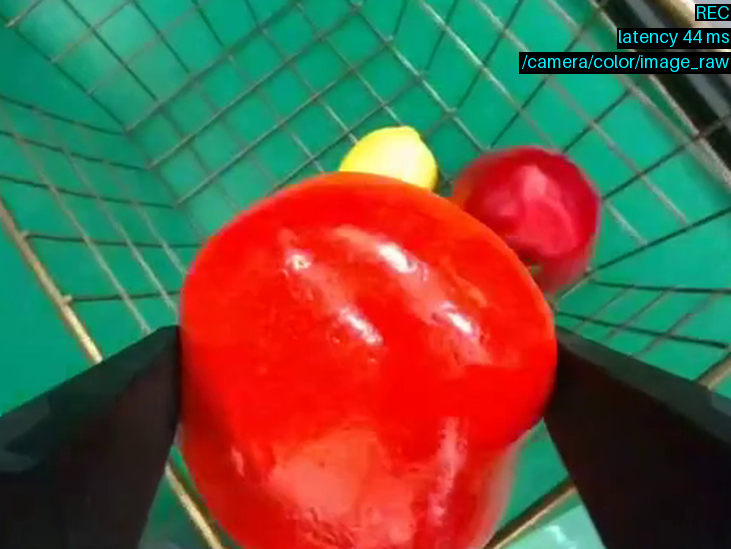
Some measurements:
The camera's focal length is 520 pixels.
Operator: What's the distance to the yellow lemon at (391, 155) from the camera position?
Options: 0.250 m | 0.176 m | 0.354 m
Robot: 0.250 m
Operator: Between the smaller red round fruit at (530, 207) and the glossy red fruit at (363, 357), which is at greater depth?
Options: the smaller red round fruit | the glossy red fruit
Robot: the smaller red round fruit
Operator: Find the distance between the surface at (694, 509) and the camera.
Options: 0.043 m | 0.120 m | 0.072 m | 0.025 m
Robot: 0.072 m
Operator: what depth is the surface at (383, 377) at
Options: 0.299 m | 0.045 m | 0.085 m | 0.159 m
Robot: 0.085 m
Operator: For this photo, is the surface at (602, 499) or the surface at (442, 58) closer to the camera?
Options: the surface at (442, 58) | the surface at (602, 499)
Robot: the surface at (602, 499)
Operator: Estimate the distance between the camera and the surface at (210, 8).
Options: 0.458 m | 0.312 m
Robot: 0.312 m
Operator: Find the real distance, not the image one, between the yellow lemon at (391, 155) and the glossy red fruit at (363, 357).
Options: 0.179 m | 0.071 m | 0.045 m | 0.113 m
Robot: 0.179 m
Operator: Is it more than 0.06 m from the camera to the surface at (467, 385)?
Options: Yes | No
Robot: Yes
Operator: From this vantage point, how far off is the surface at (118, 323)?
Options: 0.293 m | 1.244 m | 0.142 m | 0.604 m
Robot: 0.293 m
